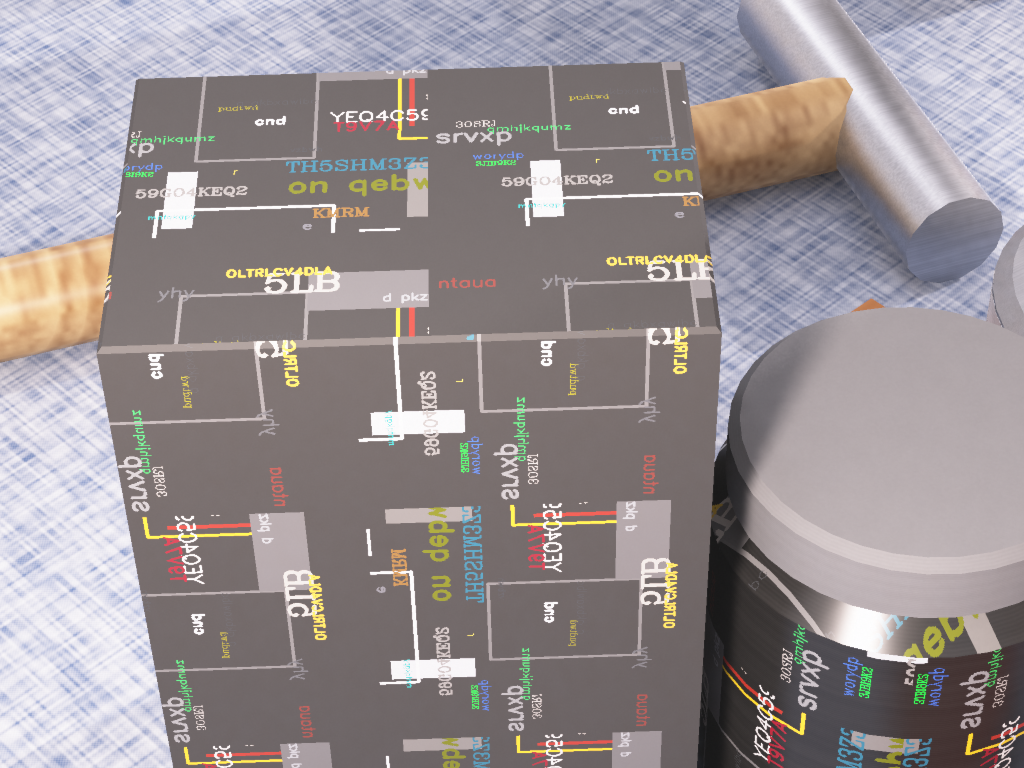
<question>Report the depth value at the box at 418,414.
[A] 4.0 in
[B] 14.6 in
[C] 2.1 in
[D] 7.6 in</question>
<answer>B</answer>
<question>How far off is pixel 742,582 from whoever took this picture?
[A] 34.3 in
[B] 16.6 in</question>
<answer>B</answer>
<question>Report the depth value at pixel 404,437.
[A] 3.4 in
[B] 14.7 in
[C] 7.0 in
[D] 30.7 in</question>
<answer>B</answer>
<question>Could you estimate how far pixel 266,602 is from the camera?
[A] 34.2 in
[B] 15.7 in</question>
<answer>B</answer>
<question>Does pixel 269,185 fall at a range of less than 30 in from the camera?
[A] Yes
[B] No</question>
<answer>A</answer>
